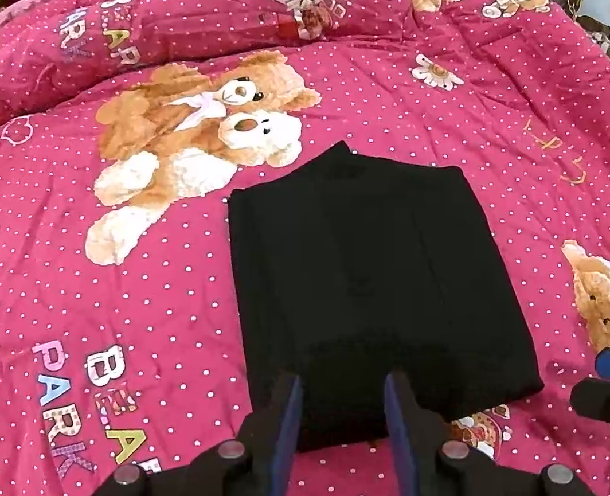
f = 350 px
Input: From the camera, how far is the spot at (211, 62)? Give it in centimetres. Number only.
Output: 37.5
Input: Say the depth of the spot at (593, 280). Give it in centimetres. Number only.
Output: 27.4
Input: Tell me how far into the scene the spot at (594, 39) sits, measured from the camera. Give it in centimetres. Number only.
Output: 29.6
Input: camera to the spot at (127, 22) distance pls
Give it in centimetres. Number only.
Output: 29.8
Input: Is the spot at (244, 18) farther from the camera than the spot at (330, 304), or is it the other way around?
Output: spot at (244, 18)
Input: Give me the direct distance from the spot at (244, 18) to the spot at (594, 39). Give it in centimetres. Number only.
Output: 46.3
